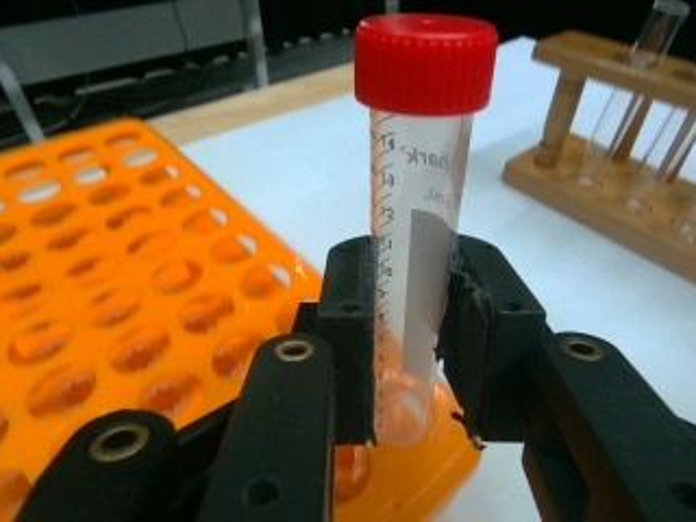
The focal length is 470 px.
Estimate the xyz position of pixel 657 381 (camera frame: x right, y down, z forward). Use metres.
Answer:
(0.127, 0.050, 0.188)

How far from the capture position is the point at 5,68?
1.282 meters

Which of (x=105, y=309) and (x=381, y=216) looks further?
(x=105, y=309)

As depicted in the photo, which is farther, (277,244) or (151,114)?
(151,114)

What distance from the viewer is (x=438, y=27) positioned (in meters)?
0.060

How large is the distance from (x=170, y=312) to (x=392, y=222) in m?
0.107

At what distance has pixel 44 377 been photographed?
0.454ft

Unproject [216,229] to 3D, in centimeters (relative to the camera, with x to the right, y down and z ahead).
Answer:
(-5.2, -1.2, 19.0)

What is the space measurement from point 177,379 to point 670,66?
0.821ft

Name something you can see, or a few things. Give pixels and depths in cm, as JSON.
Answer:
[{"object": "orange rack", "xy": [68, 303], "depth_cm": 15.9}]

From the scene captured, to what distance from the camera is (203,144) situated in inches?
13.20

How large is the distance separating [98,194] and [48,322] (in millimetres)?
76

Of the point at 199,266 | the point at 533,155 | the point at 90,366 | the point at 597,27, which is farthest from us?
the point at 597,27

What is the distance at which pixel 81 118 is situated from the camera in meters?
1.720

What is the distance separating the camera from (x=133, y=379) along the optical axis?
0.137 m

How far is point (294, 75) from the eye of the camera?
2.006 meters

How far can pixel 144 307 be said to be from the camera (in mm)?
158

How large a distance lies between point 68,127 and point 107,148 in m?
1.716
